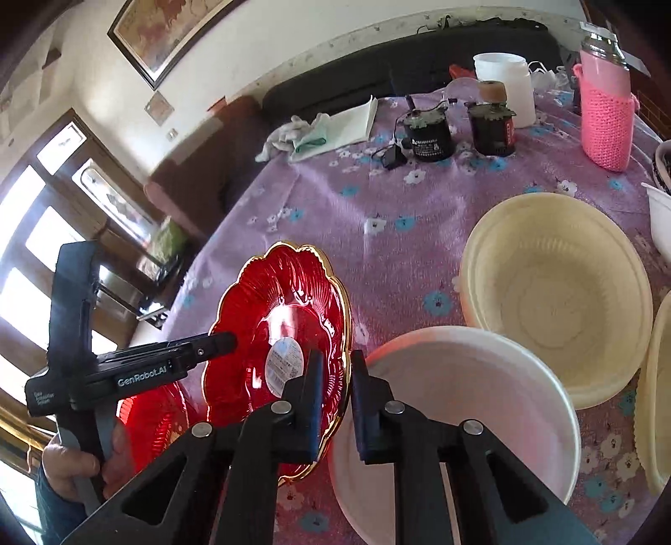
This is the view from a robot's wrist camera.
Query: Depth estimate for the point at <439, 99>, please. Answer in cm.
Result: 35.4 centimetres
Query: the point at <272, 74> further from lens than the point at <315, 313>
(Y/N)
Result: Y
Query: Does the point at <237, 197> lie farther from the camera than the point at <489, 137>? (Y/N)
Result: Y
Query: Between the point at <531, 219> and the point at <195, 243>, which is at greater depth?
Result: the point at <195, 243>
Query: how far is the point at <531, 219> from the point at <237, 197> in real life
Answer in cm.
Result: 132.0 centimetres
